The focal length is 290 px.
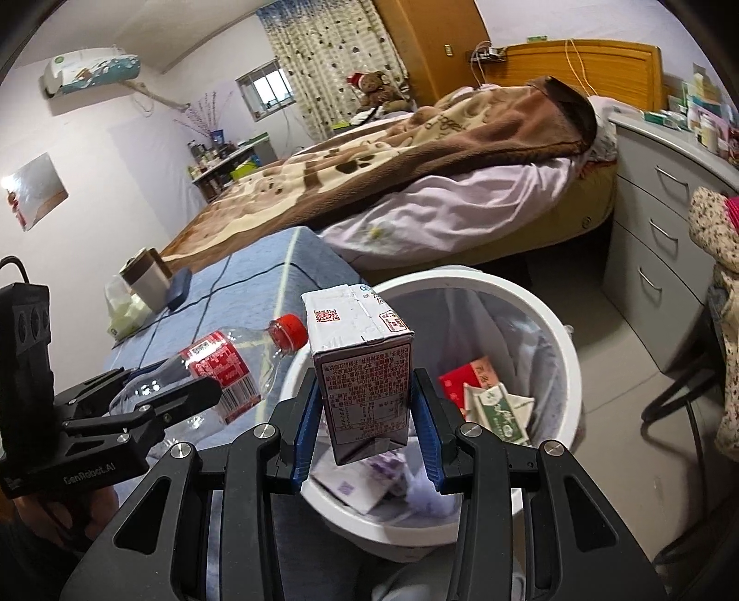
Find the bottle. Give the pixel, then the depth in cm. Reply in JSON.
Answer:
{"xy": [221, 365], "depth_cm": 15.6}

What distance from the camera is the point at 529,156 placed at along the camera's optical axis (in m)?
0.511

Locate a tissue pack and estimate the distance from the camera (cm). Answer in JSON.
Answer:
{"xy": [124, 315], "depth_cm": 49.5}

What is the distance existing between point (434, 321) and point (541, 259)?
2.816 feet

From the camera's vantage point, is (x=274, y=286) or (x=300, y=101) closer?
(x=274, y=286)

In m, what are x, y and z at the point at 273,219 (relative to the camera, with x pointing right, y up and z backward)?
(-0.256, 0.253, -0.772)

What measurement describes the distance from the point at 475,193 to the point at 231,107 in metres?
2.776

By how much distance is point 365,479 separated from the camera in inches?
6.61

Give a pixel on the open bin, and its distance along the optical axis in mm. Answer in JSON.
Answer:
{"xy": [571, 370], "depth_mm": 153}

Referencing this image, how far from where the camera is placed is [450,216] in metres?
0.552

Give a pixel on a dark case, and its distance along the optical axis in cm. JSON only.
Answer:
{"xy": [179, 282], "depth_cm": 52.9}

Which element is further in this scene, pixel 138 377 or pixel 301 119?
pixel 301 119

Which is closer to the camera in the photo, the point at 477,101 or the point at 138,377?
the point at 138,377

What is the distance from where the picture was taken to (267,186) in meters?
1.155

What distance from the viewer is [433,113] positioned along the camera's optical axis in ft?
2.793

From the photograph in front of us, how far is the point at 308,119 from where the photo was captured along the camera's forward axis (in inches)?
87.18

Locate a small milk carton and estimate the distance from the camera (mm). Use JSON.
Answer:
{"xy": [364, 370], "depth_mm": 98}

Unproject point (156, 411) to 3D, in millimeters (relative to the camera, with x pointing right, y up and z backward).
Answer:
(-105, -54, -110)

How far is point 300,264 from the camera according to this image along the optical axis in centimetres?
44.7

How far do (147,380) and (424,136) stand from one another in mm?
1012

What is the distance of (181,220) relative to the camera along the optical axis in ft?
6.375

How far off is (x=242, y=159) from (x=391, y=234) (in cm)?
236.8

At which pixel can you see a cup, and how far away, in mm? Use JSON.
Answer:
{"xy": [147, 278], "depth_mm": 484}
